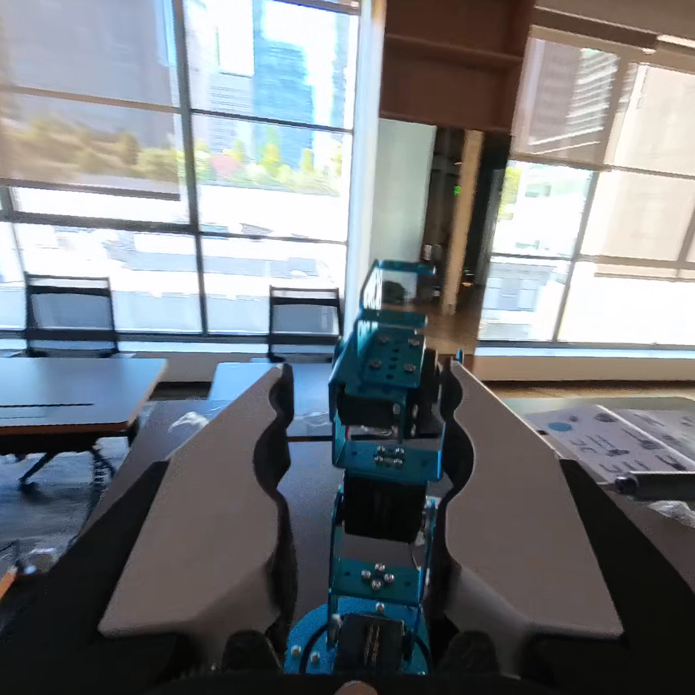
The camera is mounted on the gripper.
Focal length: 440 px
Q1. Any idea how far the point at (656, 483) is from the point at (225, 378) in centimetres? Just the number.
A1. 199.8

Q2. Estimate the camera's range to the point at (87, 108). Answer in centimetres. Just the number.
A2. 326.7

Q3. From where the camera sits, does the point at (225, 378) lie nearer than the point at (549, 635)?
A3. No

